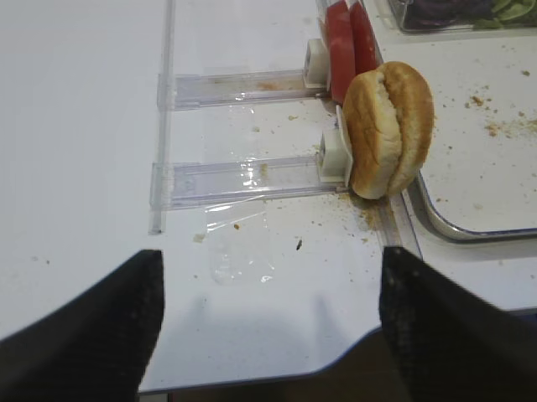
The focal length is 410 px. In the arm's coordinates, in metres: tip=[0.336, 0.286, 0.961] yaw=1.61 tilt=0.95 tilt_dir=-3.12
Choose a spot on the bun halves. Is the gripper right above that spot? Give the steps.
Bun halves: at (388, 130)
Where the gripper would land: (265, 365)
Offset right in the picture ≈ 0.074 m
Offset up in the picture ≈ 0.118 m
Picture right, in the arm's axes = (cos(yaw), sin(yaw)) = (cos(1.61), sin(1.61)) = (-0.039, 0.999)
Picture up, in the arm's axes = (-sin(yaw), cos(yaw)) = (-0.999, -0.039)
Move = offset right × picture right + offset up × picture up = 0.074 × (-0.039, 0.999) + 0.118 × (-0.999, -0.039) = (-0.121, 0.069) m
Goal = tip + move = (0.336, 0.286) + (-0.121, 0.069) = (0.215, 0.355) m
Length of the move = √((-0.121)² + 0.069²) = 0.139 m
Lined up (within 0.02 m)? 0.139 ≥ 0.02, so no
